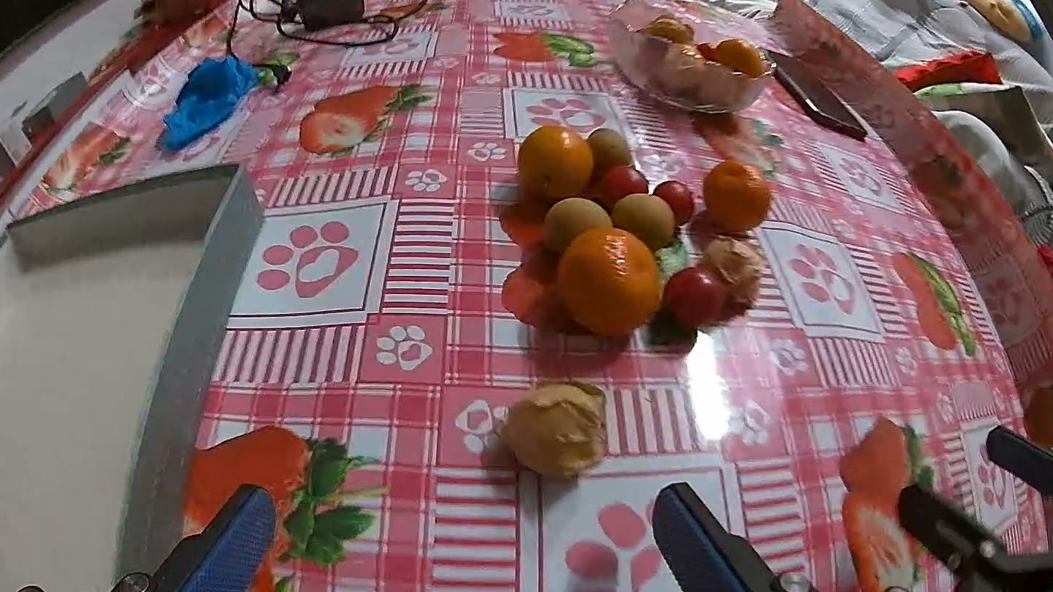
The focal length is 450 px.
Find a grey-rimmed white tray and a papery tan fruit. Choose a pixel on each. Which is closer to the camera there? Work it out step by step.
Grey-rimmed white tray: pixel (218, 241), depth ≈ 15.1 cm
Papery tan fruit: pixel (556, 428), depth ≈ 11.9 cm
Comparison: 11.9 < 15.1
Closer: papery tan fruit
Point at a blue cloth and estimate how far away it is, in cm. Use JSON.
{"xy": [207, 95], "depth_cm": 26.9}
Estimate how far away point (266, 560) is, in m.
0.124
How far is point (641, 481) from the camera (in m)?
0.132
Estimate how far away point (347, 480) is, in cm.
13.7
